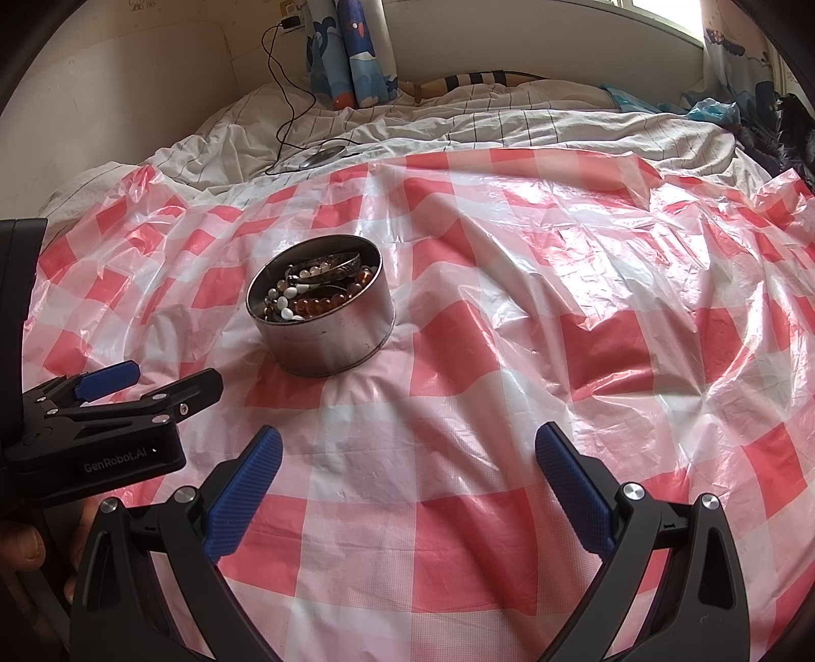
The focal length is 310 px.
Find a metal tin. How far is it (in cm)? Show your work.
Pixel: (324, 346)
Edges: (263, 336), (385, 275)
Size in the image = √((385 - 263)² + (336 - 275)²) = 136 px
Real size ≈ 8.4 cm
Distance from the camera = focal length · real size / size in the image = 310 · 8.4 / 136 = 19.1 cm
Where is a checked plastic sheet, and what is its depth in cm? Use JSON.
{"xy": [621, 302], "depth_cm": 17.2}
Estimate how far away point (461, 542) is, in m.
0.11
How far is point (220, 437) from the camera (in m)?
0.17
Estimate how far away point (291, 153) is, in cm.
61.0
